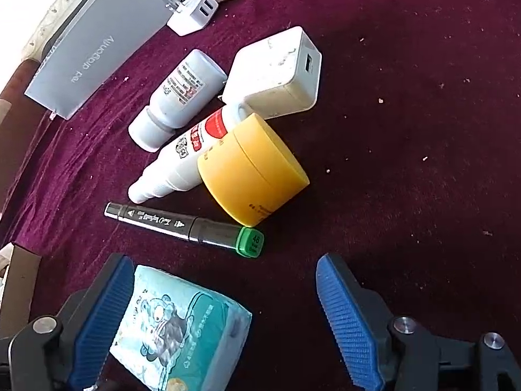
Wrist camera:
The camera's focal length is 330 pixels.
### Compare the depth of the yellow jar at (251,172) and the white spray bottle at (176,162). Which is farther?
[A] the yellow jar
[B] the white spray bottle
[B]

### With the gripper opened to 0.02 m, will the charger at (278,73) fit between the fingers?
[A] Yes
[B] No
[B]

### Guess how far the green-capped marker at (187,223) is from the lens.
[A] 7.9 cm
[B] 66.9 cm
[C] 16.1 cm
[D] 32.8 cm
[C]

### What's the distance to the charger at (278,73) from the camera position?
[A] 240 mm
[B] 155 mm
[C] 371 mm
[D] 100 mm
[B]

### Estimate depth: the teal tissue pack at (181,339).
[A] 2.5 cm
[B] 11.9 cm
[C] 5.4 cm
[B]

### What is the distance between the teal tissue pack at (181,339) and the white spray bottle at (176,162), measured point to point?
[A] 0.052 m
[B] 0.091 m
[B]

